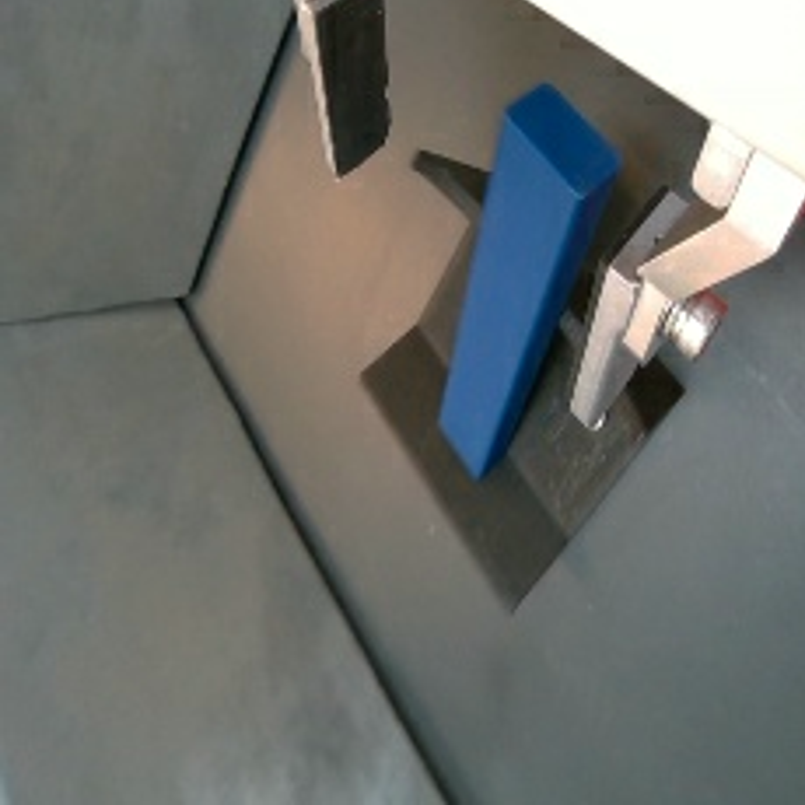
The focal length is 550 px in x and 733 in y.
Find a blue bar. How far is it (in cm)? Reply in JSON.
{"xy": [551, 176], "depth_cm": 15.5}
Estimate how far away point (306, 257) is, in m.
0.361
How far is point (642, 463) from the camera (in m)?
0.254
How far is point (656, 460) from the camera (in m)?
0.250
